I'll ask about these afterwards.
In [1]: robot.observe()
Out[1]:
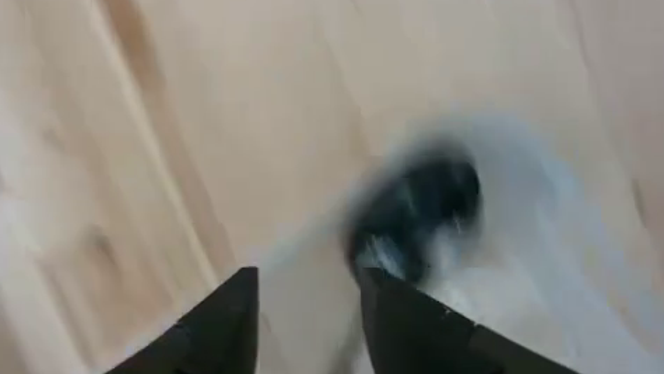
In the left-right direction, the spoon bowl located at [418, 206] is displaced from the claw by 5.1 centimetres right.
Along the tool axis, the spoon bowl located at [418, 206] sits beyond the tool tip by 8.6 centimetres.
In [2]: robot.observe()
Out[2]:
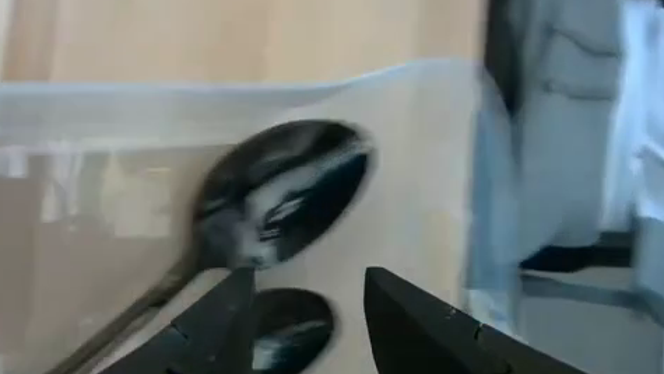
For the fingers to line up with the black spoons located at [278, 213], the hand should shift 0.9 centimetres left.
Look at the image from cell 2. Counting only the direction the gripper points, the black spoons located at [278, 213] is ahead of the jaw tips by 5.0 centimetres.
